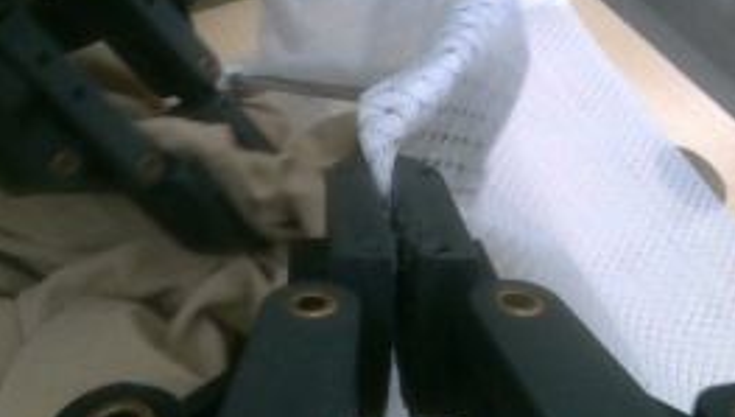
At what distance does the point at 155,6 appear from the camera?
0.16m

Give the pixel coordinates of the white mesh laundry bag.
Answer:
(510,107)

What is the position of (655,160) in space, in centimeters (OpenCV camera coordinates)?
(17.3, -2.9, 37.9)

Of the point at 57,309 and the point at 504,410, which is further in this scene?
the point at 57,309

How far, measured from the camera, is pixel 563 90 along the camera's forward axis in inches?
15.33

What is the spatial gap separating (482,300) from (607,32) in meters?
0.44

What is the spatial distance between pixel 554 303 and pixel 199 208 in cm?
11.6

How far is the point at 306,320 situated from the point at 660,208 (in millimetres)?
343

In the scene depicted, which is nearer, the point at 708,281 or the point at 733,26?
the point at 708,281

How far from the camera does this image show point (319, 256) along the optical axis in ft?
0.29

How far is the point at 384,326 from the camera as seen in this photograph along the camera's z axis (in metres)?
0.08

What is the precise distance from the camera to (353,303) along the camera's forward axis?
0.234 ft

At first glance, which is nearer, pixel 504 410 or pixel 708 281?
pixel 504 410

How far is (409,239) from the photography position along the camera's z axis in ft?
0.28

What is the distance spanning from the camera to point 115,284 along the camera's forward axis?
19.7 cm

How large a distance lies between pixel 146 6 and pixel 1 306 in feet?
0.40

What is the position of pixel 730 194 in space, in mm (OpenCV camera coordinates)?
(227, -10, 398)

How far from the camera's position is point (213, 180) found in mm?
170
